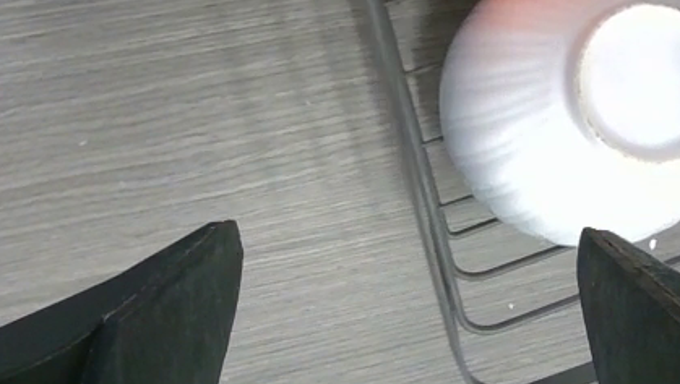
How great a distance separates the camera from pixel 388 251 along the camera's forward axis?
33.1 centimetres

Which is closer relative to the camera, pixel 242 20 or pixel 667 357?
pixel 667 357

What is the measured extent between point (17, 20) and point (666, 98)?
0.780 feet

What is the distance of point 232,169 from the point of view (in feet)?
1.011

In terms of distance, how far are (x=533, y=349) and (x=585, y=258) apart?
24.0 cm

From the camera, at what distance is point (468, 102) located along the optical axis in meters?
0.233

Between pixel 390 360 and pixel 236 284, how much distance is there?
21.5 cm

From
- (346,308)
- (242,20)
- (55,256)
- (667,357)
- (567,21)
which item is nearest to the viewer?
(667,357)

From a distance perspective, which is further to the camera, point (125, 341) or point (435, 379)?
point (435, 379)

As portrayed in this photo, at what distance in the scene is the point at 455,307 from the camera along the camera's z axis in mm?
343

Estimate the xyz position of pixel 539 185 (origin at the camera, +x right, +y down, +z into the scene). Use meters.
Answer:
(0.066, -0.002, 0.225)

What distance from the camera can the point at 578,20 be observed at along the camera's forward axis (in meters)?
0.210

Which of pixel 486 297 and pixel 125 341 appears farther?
pixel 486 297

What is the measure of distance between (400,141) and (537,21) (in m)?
0.107

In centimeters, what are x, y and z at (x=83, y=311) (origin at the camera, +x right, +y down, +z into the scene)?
(-3.4, 1.6, 9.8)

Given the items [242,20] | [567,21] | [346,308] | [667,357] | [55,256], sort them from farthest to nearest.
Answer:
[346,308], [55,256], [242,20], [567,21], [667,357]

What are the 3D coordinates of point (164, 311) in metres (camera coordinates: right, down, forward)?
(-0.026, 0.018, 0.109)

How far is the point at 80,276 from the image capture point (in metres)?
0.317

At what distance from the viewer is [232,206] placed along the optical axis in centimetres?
31.4

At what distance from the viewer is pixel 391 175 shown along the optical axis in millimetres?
318

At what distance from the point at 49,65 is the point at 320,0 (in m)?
0.109

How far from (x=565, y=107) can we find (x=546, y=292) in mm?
163

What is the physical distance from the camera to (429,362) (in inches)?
13.99
